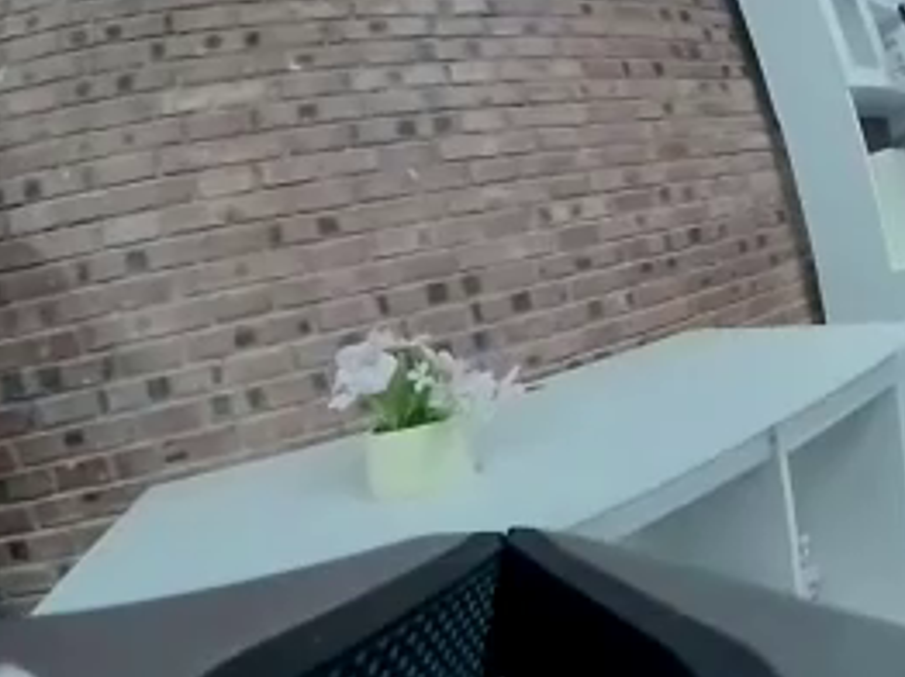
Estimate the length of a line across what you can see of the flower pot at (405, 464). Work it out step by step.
Actual size ~ 11.5 cm
Edge pixels: (369, 469), (471, 451)
Apparent size = sqrt((471 - 369)**2 + (469 - 451)**2) = 104 px
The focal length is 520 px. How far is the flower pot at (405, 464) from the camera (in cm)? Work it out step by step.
Depth = focal length * actual size / apparent size = 520 * 11.5 / 104 = 57.5 cm
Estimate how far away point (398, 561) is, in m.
0.09
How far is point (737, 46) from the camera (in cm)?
146.0
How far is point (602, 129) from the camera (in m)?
1.23
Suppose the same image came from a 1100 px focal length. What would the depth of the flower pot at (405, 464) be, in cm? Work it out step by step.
Depth = focal length * actual size / apparent size = 1100 * 11.5 / 104 = 121.6 cm
